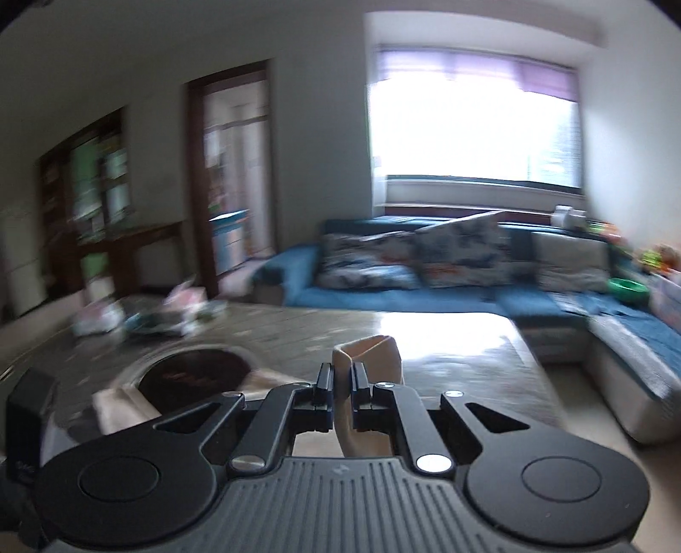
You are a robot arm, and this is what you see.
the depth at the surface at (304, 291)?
roughly 1.85 m
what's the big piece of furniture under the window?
a blue sofa
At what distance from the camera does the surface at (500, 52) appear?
roughly 2.00 m
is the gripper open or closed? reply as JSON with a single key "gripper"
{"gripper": "closed"}
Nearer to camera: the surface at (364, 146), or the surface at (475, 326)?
the surface at (475, 326)
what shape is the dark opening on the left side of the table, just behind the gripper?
round, looks oval from this angle
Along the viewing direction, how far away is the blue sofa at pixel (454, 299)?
roughly 1.69 m
